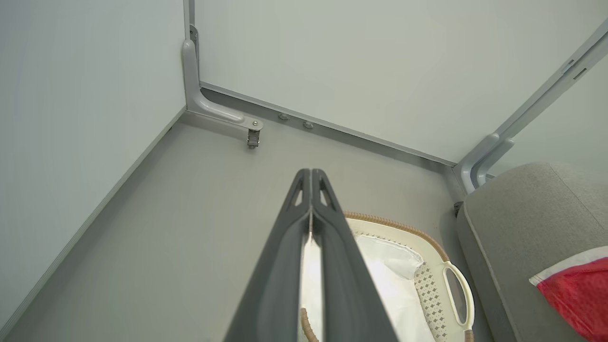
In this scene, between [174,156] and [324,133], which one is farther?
[324,133]

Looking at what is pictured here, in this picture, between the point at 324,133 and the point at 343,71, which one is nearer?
the point at 343,71

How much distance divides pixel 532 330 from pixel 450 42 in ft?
2.08

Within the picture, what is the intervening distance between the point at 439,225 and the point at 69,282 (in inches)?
34.62

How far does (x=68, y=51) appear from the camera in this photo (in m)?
0.25

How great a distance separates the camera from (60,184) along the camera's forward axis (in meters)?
0.29

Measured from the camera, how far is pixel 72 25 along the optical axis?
0.24m

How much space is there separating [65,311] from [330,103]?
0.72 metres

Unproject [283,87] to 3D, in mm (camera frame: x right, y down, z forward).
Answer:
(-62, -226, 691)

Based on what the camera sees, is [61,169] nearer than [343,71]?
Yes

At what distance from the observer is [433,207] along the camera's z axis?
0.76 m

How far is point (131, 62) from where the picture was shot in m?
0.36

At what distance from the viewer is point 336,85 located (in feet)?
2.20

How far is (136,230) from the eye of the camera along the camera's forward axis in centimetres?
45.7

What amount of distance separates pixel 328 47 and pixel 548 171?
576 millimetres

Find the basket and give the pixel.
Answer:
[455,289]

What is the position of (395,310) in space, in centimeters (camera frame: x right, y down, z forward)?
(17.5, 28.3, 43.9)

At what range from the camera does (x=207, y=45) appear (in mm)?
621
